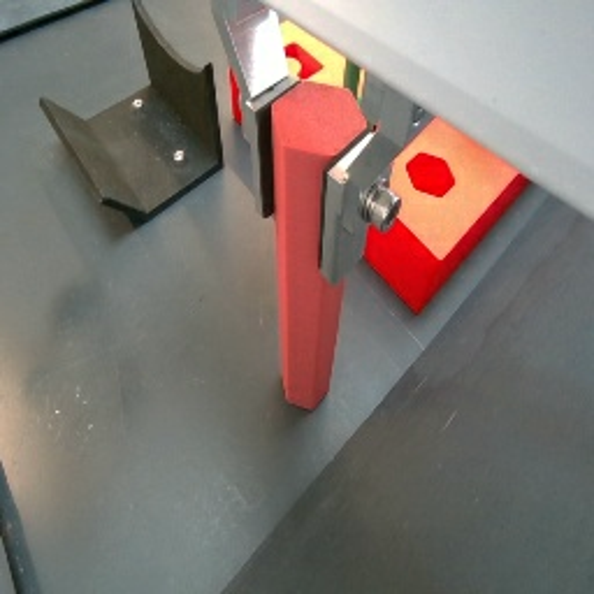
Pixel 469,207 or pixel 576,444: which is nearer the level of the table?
pixel 469,207
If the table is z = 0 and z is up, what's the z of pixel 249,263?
0 millimetres
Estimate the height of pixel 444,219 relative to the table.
49 millimetres
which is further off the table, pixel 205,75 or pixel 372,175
pixel 372,175
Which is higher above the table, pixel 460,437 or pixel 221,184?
pixel 460,437
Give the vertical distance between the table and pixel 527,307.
45 millimetres
